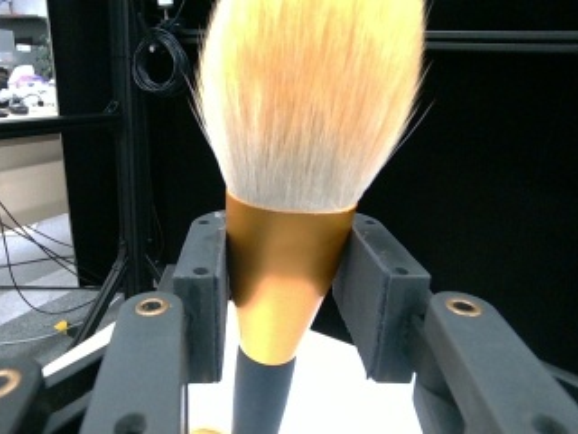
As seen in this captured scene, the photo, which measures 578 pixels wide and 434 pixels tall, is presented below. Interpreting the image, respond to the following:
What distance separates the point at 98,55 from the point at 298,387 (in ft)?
3.88

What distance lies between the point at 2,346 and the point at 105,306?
0.38 m

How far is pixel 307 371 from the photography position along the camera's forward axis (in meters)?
0.40

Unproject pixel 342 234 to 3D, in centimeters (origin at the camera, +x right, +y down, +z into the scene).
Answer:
(1.3, 0.4, 9.6)

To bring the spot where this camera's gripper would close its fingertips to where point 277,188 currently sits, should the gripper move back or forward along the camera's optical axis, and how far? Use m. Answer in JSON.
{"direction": "back", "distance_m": 0.030}

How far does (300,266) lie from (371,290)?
1.8 cm

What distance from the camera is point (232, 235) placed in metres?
0.10

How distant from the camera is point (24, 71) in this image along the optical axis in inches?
67.05

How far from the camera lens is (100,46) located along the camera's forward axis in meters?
1.15

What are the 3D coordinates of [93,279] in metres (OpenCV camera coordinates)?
(-0.758, 0.241, 1.448)

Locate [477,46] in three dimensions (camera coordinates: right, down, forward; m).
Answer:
(0.385, -0.351, 0.843)

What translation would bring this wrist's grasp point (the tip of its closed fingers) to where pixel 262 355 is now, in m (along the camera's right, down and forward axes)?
(-0.007, 0.035, 0.005)

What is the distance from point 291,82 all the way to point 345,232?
0.130ft

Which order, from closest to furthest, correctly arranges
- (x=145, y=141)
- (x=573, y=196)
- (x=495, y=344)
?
1. (x=495, y=344)
2. (x=573, y=196)
3. (x=145, y=141)

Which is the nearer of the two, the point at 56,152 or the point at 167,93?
the point at 167,93

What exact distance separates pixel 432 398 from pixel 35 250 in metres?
2.27

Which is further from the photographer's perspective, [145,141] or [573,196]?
[145,141]

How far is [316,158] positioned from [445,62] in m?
0.95

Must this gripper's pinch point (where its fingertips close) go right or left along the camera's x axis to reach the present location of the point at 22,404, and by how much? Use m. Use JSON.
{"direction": "left", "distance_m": 0.033}

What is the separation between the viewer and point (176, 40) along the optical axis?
1.05 m

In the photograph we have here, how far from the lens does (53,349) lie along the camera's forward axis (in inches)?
50.48

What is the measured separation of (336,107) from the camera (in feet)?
0.25

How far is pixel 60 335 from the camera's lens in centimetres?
134.9

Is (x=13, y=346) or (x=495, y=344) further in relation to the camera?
(x=13, y=346)

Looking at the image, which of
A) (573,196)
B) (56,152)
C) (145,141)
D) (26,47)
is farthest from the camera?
(26,47)

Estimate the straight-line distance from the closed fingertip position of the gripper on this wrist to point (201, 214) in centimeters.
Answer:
122.7

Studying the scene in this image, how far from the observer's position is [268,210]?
0.09 metres
